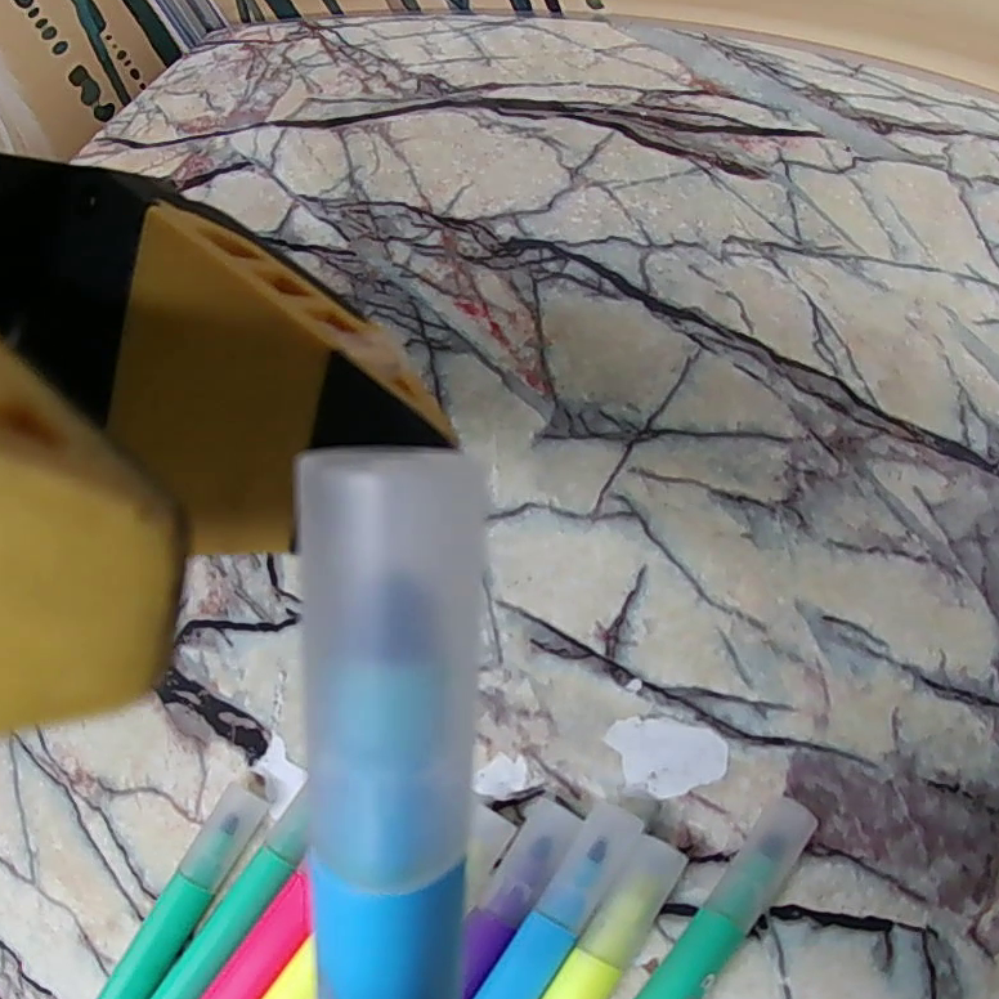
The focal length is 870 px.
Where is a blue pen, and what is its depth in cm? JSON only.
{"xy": [389, 546], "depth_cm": 6.4}
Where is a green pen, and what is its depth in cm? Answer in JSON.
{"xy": [778, 834], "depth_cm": 20.5}
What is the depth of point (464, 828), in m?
0.07
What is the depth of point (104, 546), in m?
0.05
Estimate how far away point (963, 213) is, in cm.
26.9
